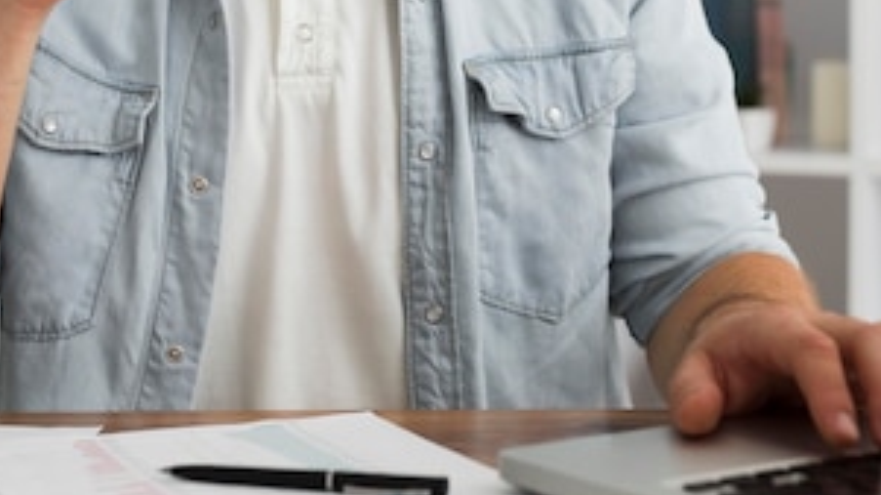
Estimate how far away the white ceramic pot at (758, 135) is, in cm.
293.2
